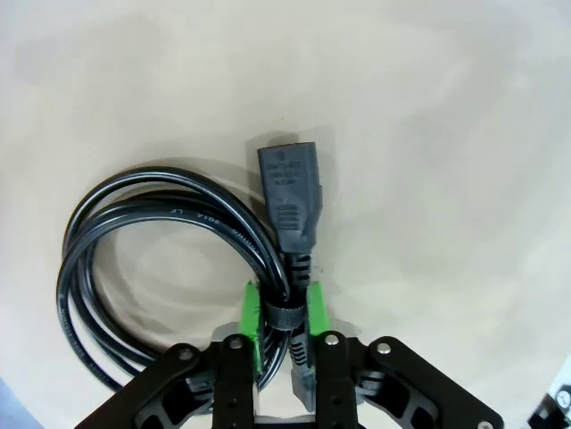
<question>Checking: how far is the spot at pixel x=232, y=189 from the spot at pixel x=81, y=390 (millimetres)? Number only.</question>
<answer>200</answer>
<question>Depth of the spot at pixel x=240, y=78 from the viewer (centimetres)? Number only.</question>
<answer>12.2</answer>
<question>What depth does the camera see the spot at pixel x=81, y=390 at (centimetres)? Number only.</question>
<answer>18.8</answer>
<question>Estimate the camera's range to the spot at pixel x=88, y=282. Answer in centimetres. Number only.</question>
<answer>14.6</answer>
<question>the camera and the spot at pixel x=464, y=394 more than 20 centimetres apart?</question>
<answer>no</answer>
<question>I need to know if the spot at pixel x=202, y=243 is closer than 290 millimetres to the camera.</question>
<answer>yes</answer>
